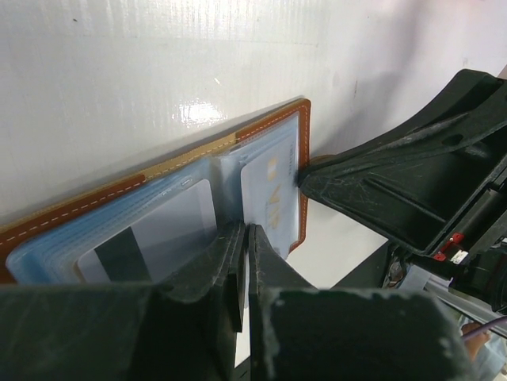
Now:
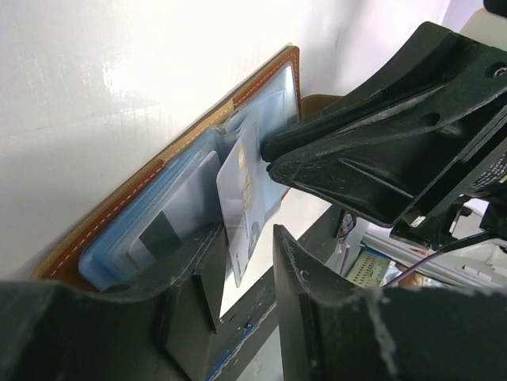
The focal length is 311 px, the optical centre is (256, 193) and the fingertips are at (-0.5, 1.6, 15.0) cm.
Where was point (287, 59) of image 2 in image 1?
[297, 109]
